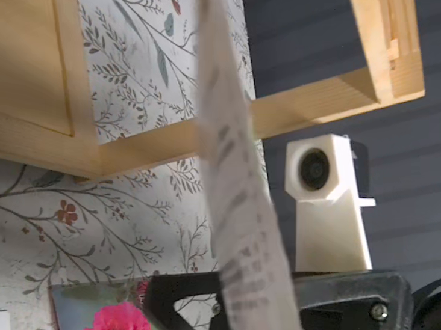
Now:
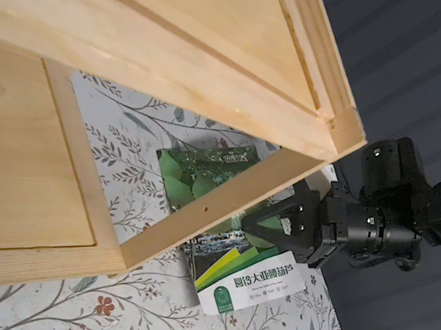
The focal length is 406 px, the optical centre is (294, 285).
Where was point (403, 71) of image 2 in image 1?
hidden
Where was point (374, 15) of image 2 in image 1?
out of view
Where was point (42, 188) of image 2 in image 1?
[19, 45]
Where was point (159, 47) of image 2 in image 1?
out of view
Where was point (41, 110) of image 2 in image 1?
out of view
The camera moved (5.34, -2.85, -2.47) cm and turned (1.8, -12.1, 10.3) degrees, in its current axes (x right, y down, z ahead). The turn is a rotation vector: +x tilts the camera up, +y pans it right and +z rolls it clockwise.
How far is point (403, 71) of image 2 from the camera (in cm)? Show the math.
In image 1: hidden, so can't triangulate
Estimated depth ≈ 62.8 cm
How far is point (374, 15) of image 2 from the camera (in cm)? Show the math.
In image 1: out of view, so can't triangulate
Estimated depth ≈ 63.7 cm
